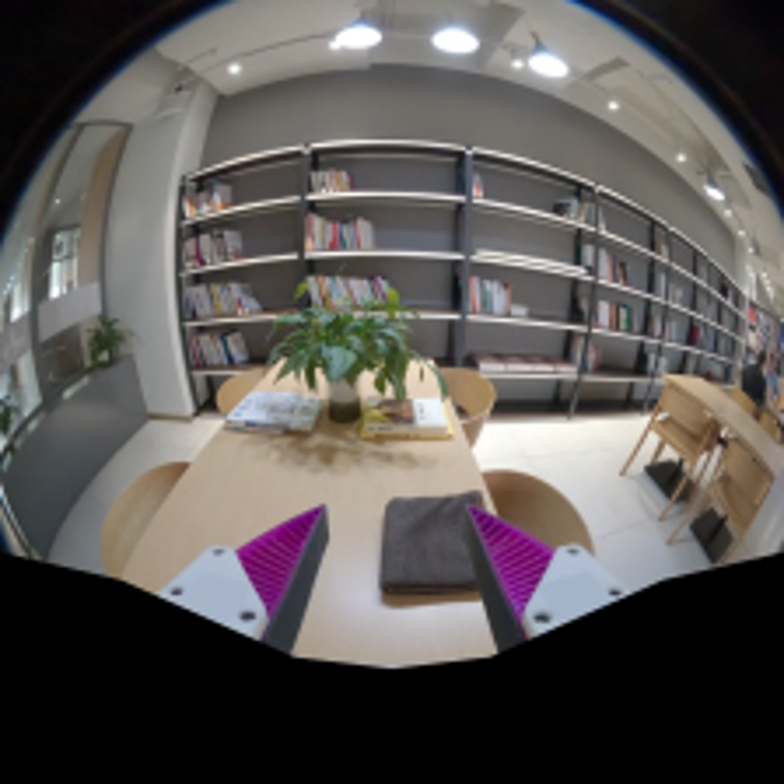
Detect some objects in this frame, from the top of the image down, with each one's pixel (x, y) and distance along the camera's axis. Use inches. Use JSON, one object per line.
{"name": "book", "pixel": [218, 194], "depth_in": 64.3}
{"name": "green potted plant", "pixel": [341, 344], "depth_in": 27.6}
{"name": "book", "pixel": [488, 362], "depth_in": 86.9}
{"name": "wooden chair", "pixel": [239, 386], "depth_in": 44.0}
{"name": "wooden chair", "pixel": [474, 397], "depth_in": 47.8}
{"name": "book", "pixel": [260, 411], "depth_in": 31.8}
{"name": "book", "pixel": [379, 414], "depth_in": 31.4}
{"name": "wooden table", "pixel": [243, 484], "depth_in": 22.6}
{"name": "wooden chair", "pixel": [523, 502], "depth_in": 25.8}
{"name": "dark gray folded cloth", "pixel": [421, 537], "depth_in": 17.0}

